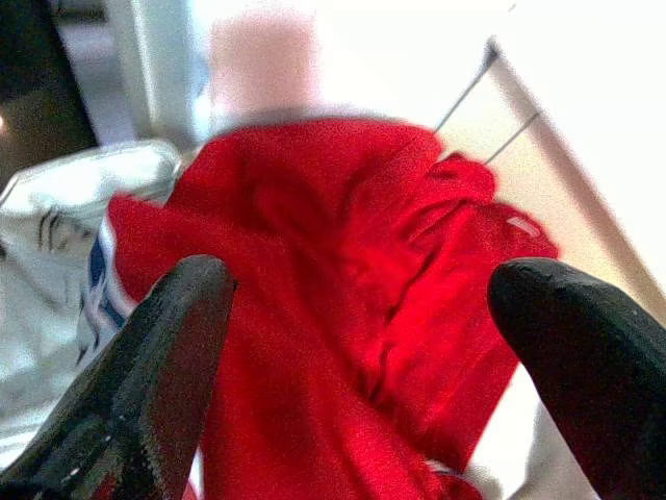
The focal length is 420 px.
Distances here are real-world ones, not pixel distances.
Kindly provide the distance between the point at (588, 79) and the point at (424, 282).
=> About 15.5 cm.
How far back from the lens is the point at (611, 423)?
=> About 6.6 cm.
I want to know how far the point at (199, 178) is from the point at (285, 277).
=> About 7.7 cm.
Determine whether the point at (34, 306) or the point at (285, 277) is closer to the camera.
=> The point at (285, 277).
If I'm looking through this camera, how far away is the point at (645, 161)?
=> About 22.5 cm.
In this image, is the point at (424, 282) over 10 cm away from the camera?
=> Yes.
